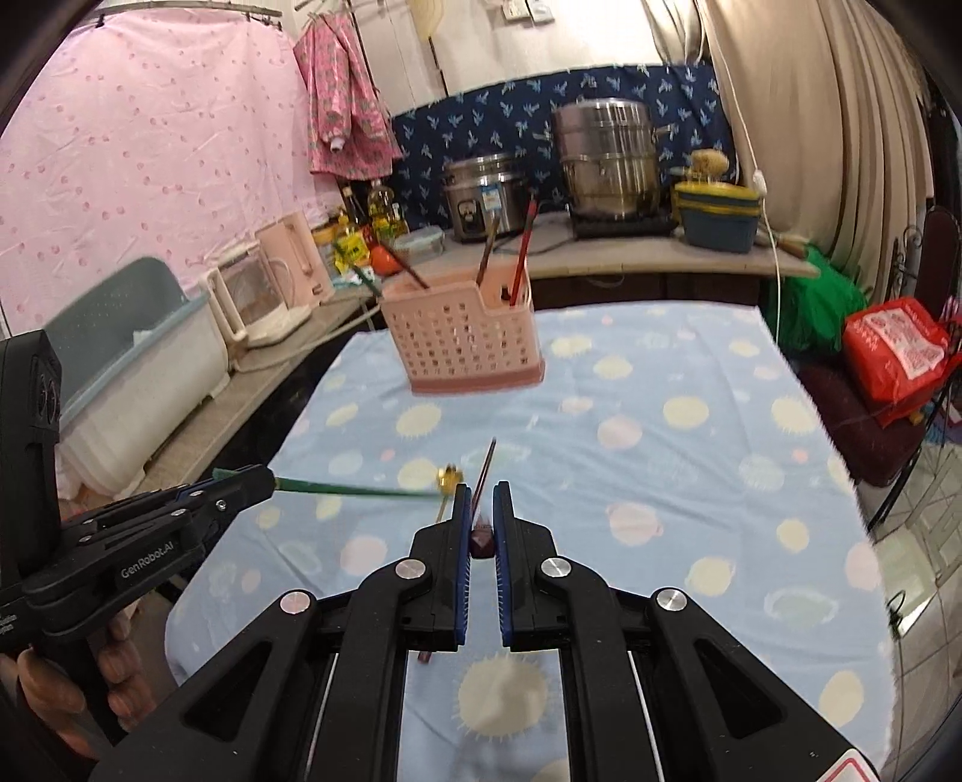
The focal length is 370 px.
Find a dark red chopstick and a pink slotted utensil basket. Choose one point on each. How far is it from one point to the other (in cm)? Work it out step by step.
Dark red chopstick: pixel (522, 259), depth: about 42.4 cm
Pink slotted utensil basket: pixel (459, 340), depth: about 45.2 cm
Offset across the image: about 12.3 cm
Depth offset = 45.2 - 42.4 = 2.8 cm
Straight-line distance = sqrt(offset across the image^2 + depth offset^2) = sqrt(12.3^2 + 2.8^2) = 12.6 cm
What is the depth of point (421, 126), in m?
1.048
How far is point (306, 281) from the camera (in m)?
0.777
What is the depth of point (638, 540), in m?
0.266
